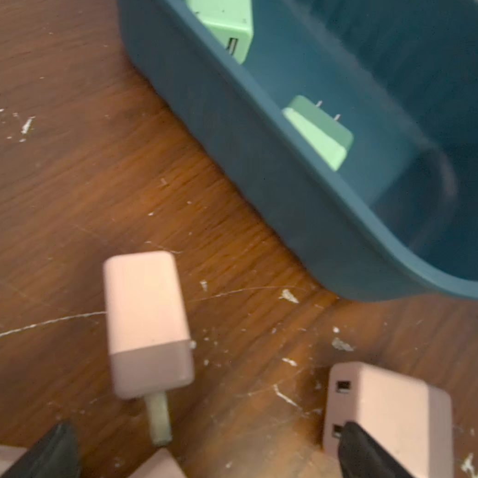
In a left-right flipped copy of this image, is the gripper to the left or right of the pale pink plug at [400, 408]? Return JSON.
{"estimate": "right"}

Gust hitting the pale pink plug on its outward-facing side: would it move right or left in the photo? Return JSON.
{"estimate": "left"}

